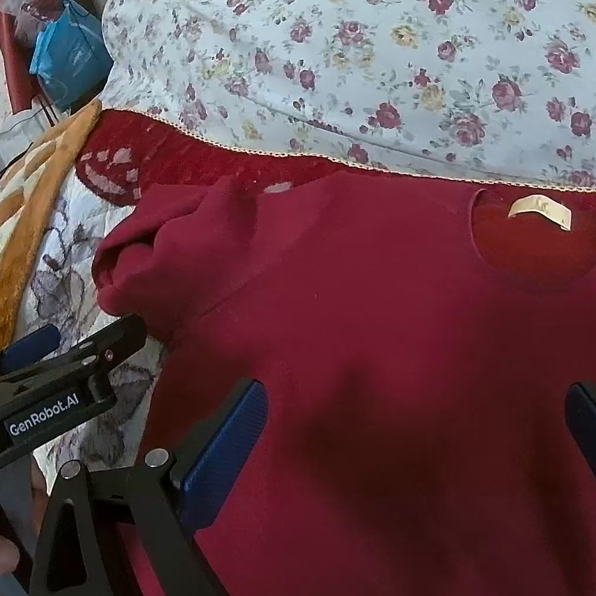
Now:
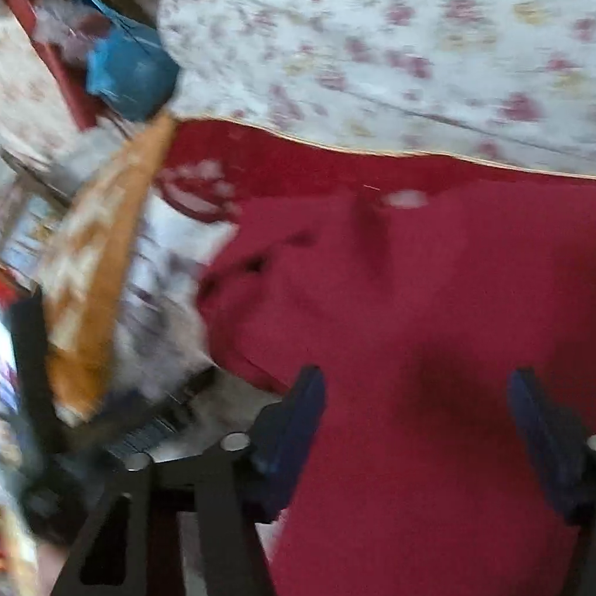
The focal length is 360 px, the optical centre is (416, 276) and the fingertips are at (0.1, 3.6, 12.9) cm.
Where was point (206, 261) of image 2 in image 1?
[104, 235]
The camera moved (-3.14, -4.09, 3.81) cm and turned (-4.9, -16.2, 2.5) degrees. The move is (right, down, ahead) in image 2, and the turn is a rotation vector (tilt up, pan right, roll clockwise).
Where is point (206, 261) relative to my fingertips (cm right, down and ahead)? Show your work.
Same point in image 1: (104, 235)
Lens distortion: too large to triangulate
Estimated depth ≈ 29.6 cm
Right of the camera ≈ -19.7 cm
Down from the camera ≈ -1.4 cm
From the fingertips = (right, down, depth) − fingertips = (-19.7, -1.4, 29.6) − (0.1, 3.6, 12.9) = (-19.8, -5.0, 16.7) cm
Would closing now pinch that exact spot? no
